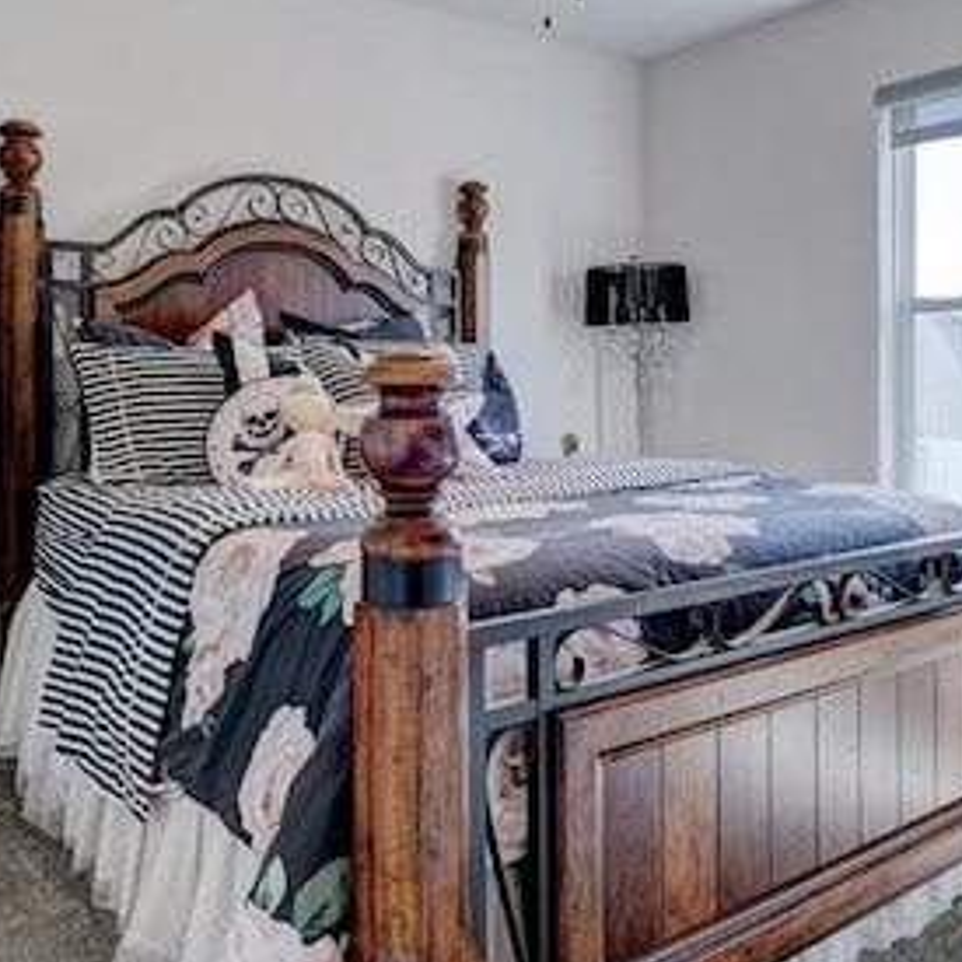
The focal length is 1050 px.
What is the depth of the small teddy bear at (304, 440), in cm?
264.8
